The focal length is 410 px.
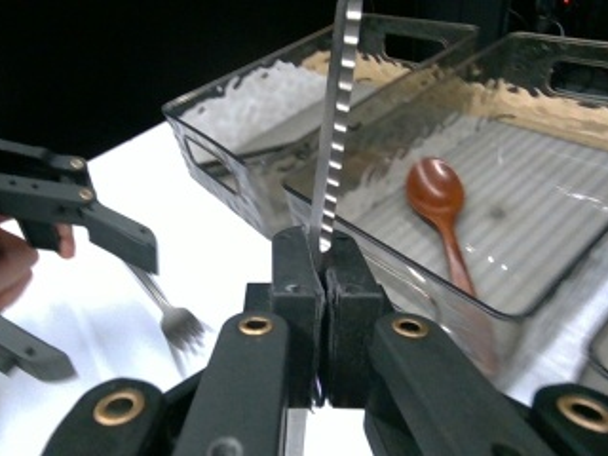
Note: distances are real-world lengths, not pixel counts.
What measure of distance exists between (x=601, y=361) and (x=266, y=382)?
9.01 inches

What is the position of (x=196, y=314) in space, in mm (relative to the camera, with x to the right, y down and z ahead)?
(-77, 62, 291)

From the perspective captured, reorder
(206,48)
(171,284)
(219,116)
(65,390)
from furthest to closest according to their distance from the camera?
(206,48) > (219,116) > (171,284) > (65,390)

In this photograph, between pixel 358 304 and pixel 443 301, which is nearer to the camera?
pixel 358 304

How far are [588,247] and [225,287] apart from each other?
0.22 meters

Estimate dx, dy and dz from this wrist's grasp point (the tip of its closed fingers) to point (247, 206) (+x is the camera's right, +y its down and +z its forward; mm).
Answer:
(-44, -24, 214)

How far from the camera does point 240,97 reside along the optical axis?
1.381 ft

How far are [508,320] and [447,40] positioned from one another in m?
0.33

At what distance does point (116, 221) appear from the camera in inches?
7.30

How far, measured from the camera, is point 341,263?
89 millimetres

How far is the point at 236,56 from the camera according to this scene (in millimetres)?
822

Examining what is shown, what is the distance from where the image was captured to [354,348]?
7.7 cm

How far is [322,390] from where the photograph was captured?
0.269 feet

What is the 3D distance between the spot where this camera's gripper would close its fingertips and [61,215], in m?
0.14

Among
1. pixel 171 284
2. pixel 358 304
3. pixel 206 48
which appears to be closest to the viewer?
pixel 358 304

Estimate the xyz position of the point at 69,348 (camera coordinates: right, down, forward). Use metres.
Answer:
(-0.171, 0.088, 0.285)

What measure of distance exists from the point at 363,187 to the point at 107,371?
0.22 metres

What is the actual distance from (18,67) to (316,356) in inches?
27.44

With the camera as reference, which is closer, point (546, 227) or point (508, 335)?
point (508, 335)

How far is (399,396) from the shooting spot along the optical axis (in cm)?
6.2

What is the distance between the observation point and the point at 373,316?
76 mm

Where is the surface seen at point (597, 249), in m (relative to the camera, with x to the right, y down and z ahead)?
(0.129, 0.010, 0.194)

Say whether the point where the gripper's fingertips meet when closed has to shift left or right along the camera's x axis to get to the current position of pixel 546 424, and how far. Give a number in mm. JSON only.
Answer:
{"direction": "right", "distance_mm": 33}

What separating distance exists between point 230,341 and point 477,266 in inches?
9.71

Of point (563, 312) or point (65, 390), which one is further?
point (65, 390)

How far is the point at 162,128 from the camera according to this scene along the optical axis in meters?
0.52

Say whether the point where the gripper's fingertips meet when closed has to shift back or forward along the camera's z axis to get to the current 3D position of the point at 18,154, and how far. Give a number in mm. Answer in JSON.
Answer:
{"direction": "forward", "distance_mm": 82}
